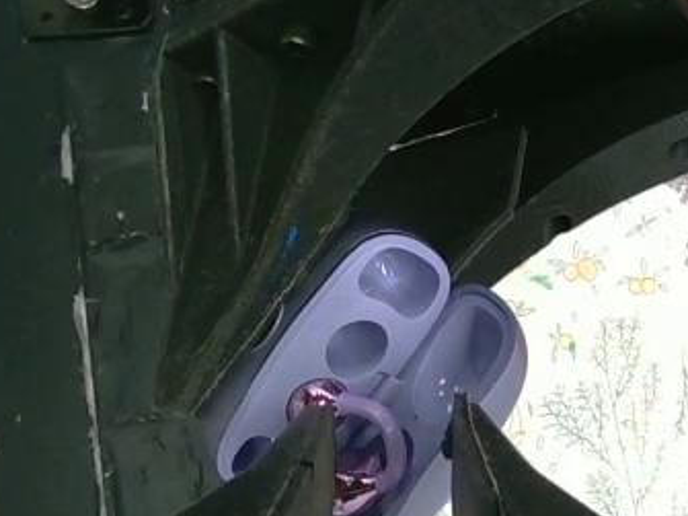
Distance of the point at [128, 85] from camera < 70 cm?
yes
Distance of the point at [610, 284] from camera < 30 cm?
no
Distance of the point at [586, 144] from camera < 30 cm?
yes
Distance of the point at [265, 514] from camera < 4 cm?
no
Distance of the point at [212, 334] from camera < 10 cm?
no
